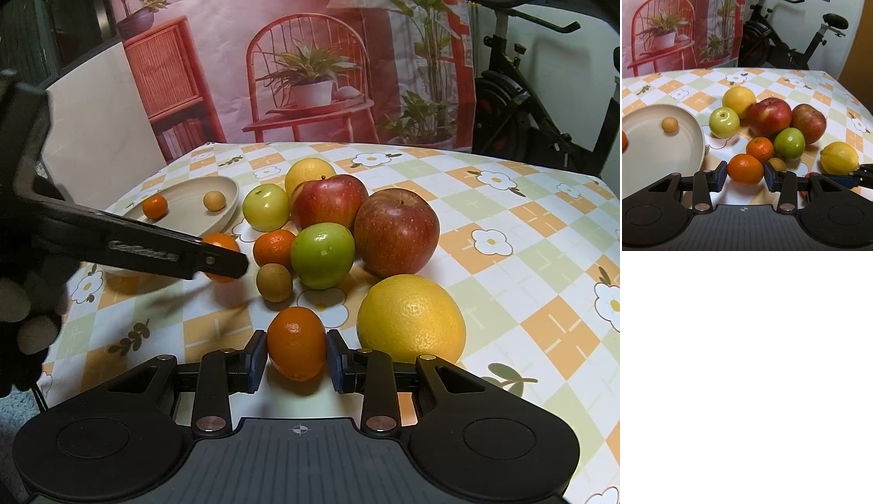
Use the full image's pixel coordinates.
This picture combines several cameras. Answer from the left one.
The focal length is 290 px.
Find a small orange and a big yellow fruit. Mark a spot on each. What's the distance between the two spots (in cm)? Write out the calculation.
Small orange: at (297, 342), depth ≈ 13.0 cm
Big yellow fruit: at (411, 318), depth ≈ 12.5 cm
Offset in the image plane ≈ 5.4 cm
Depth offset = 13.0 − 12.5 = 0.5 cm
Total distance = √(offset in the image plane² + depth offset²) = √(5.4² + 0.5²) = 5.4 cm
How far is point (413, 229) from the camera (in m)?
0.170
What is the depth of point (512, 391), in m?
0.121
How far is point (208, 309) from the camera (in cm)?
22.5
